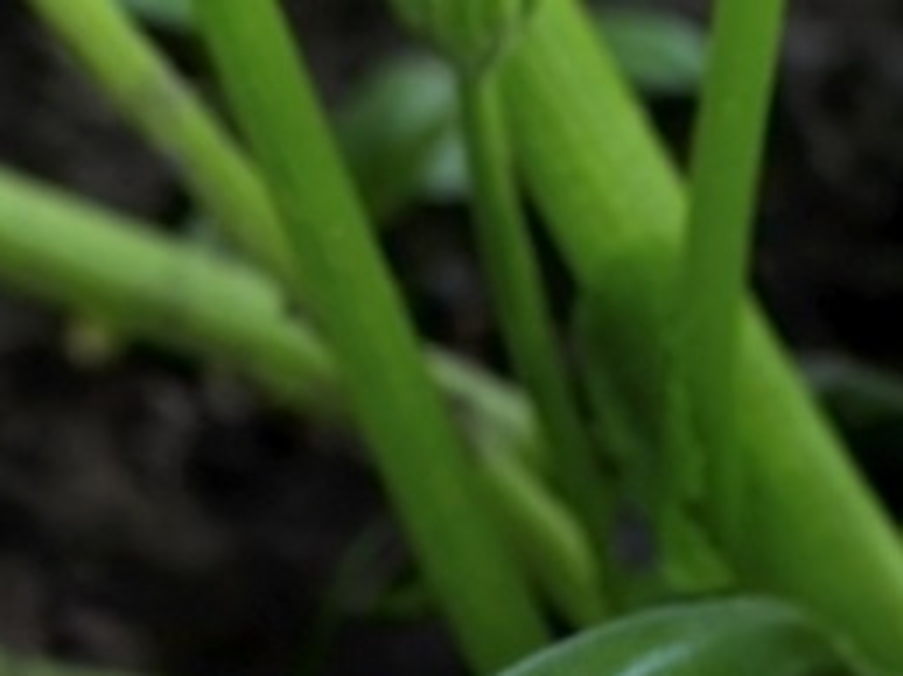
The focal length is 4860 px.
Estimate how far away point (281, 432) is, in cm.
108.1
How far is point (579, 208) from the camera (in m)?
0.82
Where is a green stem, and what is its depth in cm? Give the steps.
Location: (530, 306)
Opposite edges: (467, 75), (607, 607)
Apparent size = sqrt((607 - 467)^2 + (607 - 75)^2) = 550 px
Real size: about 9.3 cm
Distance = focal length * real size / apparent size = 4860 * 9.3 / 550 = 82.2 cm
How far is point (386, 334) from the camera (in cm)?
79.6
